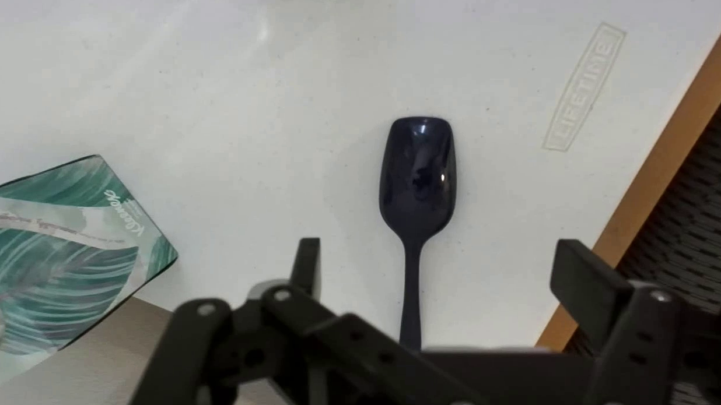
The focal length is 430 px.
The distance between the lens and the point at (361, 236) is 34 cm.
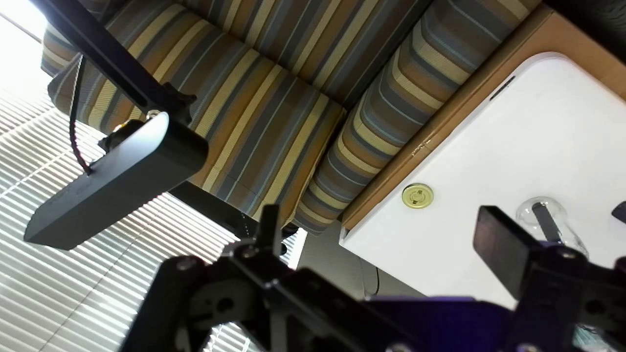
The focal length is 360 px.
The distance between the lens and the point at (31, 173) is 109 cm.
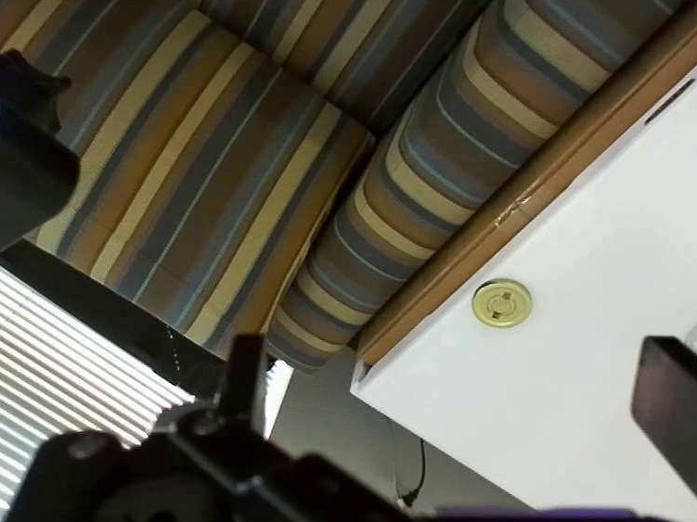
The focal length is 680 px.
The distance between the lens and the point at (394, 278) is 89 cm.
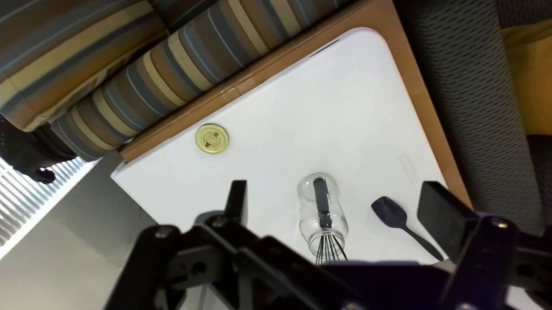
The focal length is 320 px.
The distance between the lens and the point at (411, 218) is 72 cm.
